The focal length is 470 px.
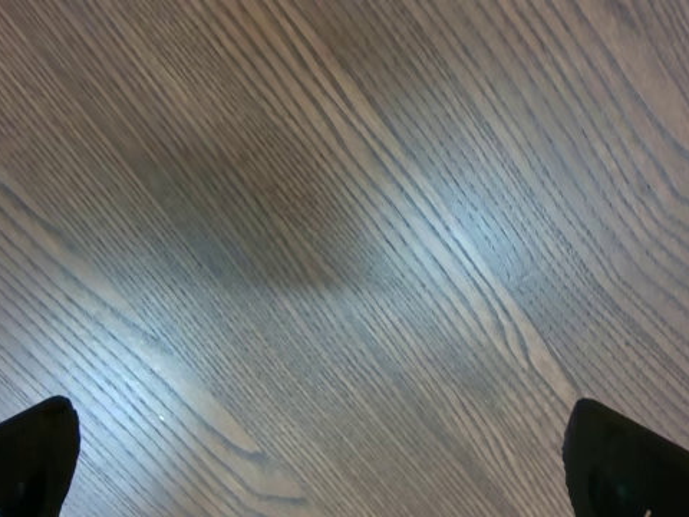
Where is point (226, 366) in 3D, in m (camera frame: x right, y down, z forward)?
(-0.065, 0.059, 0.251)

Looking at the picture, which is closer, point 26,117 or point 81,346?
point 26,117

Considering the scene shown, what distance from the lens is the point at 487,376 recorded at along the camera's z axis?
26.3 cm

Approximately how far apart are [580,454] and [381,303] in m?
0.165

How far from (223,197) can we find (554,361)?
200mm

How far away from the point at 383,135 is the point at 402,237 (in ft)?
0.171

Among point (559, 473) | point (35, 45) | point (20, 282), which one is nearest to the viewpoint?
point (35, 45)

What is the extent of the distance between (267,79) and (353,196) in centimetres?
7.0

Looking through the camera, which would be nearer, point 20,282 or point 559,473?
point 20,282

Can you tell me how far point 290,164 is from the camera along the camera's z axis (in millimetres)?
231

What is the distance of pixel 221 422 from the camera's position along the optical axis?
0.258m

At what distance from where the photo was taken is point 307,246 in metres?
0.241

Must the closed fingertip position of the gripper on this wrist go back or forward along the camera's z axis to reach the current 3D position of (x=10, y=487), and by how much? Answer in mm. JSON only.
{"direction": "back", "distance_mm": 27}

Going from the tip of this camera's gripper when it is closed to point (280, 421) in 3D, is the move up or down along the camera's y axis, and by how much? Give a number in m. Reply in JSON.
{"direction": "down", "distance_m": 0.058}

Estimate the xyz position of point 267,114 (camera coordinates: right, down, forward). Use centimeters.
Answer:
(-3.8, -7.0, 22.6)

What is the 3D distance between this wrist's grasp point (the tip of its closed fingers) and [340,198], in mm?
156

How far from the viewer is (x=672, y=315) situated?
0.263m

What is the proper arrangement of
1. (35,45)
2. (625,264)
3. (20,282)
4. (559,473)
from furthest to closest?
(559,473) > (625,264) > (20,282) > (35,45)

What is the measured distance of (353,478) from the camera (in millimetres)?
271

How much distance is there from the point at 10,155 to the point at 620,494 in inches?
10.62

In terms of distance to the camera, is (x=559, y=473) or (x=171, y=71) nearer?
(x=171, y=71)

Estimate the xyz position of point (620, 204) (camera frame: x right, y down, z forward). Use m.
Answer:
(0.142, -0.028, 0.248)

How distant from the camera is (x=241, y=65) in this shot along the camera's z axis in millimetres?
220

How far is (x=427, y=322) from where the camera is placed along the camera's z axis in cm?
25.4

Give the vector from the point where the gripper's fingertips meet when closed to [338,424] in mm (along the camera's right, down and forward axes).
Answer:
(3, 60, 168)

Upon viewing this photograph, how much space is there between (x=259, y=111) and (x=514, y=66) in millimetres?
126

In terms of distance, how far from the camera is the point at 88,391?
9.77 inches
